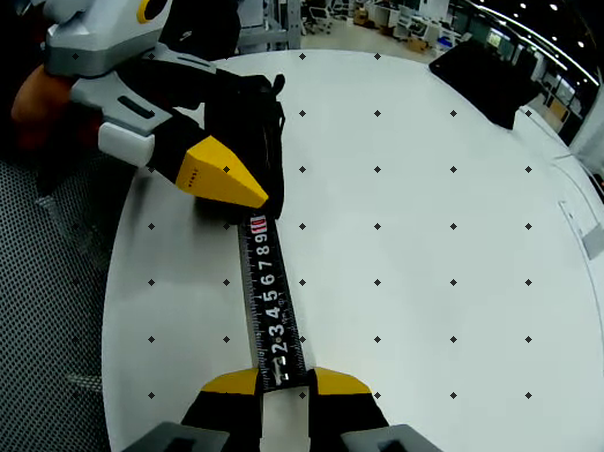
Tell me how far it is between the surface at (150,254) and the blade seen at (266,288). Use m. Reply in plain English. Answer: The straight-line distance between the surface at (150,254) and the blade seen at (266,288) is 0.099 m.
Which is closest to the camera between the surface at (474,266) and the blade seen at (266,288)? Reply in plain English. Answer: Between the surface at (474,266) and the blade seen at (266,288), the lens is nearest to the blade seen at (266,288).
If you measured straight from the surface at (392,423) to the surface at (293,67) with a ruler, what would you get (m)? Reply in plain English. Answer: Going straight from the surface at (392,423) to the surface at (293,67) covers 0.452 m.
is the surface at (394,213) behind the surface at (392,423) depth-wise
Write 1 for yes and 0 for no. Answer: 1
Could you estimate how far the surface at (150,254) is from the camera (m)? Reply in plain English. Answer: The depth of the surface at (150,254) is 0.154 m.
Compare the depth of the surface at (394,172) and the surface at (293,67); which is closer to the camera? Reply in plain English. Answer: Of the surface at (394,172) and the surface at (293,67), the lower depth value goes to the surface at (394,172).
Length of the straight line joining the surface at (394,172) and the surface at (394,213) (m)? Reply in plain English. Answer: The direct distance between the surface at (394,172) and the surface at (394,213) works out to 0.049 m.
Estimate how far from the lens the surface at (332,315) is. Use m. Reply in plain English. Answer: The camera's distance to the surface at (332,315) comes out to 0.137 m.
